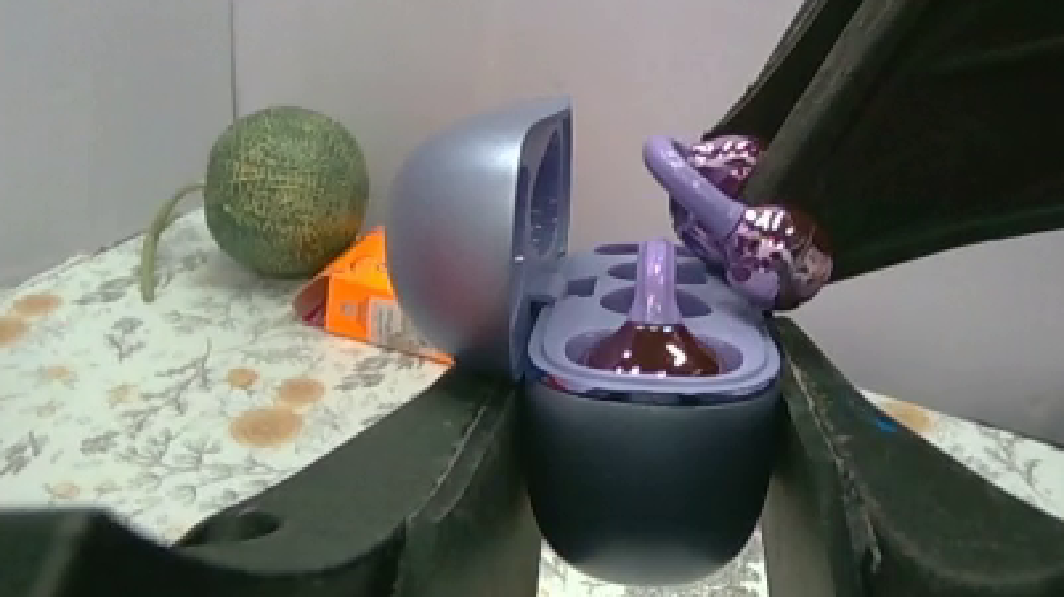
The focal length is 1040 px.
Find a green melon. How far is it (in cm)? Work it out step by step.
Location: (287, 187)
Edges: (239, 120), (261, 275)
Apparent span = √((261 - 239)² + (275 - 120)²) = 157 px
Real span ≈ 11.0 cm
Distance from the camera = focal length · real span / apparent span = 1040 · 11.0 / 157 = 72.9 cm
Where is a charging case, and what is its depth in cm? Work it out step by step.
Location: (646, 465)
Edges: (468, 120), (731, 556)
Apparent span = √((731 - 468)² + (556 - 120)²) = 509 px
Real span ≈ 5.3 cm
Distance from the camera = focal length · real span / apparent span = 1040 · 5.3 / 509 = 10.8 cm
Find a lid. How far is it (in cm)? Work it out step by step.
Location: (481, 200)
Edges: (473, 366), (482, 117)
Apparent span = √((482 - 473)² + (366 - 117)²) = 249 px
Real span ≈ 2.6 cm
Distance from the camera = focal length · real span / apparent span = 1040 · 2.6 / 249 = 10.9 cm
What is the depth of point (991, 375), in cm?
76.6
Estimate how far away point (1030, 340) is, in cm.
74.8
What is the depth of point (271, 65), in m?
0.879
